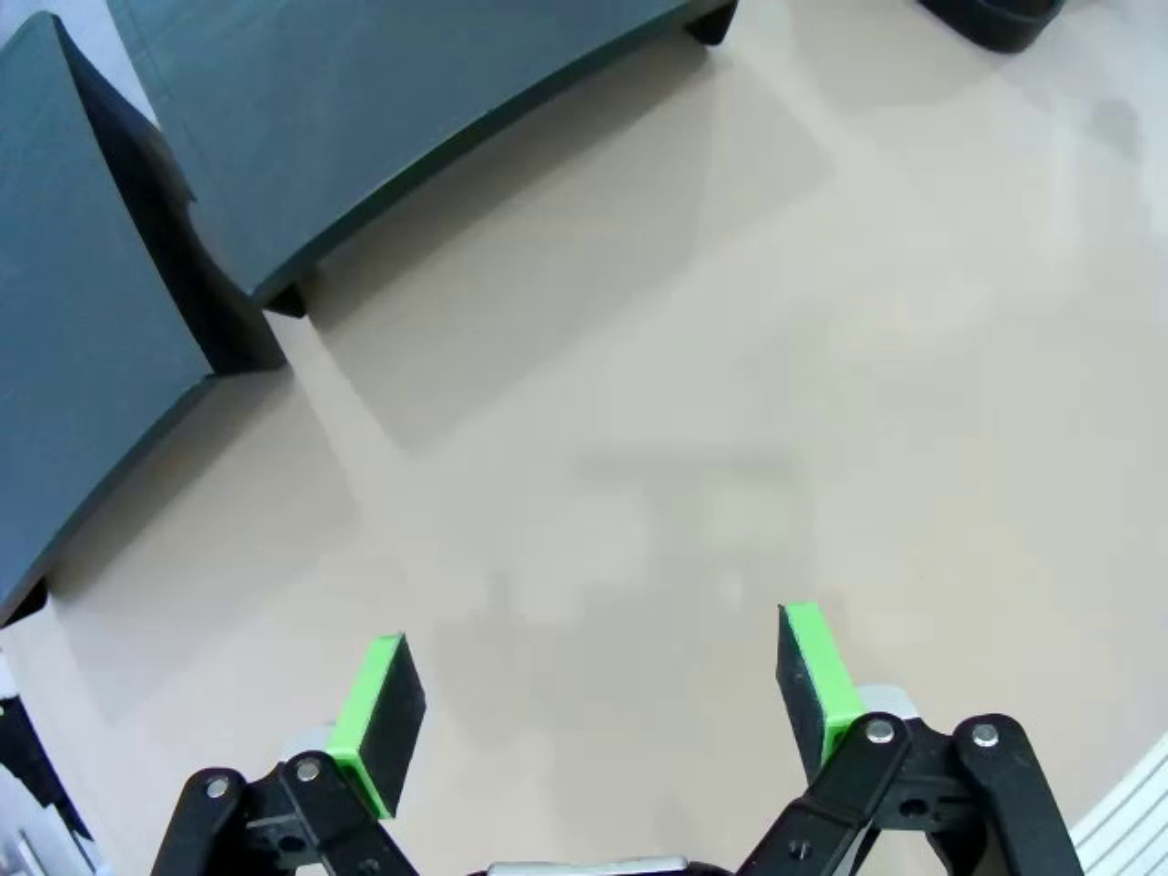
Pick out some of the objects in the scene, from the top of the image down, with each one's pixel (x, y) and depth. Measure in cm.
1. black plastic object: [291, 125]; 20.2 cm
2. black plastic object: [112, 322]; 21.0 cm

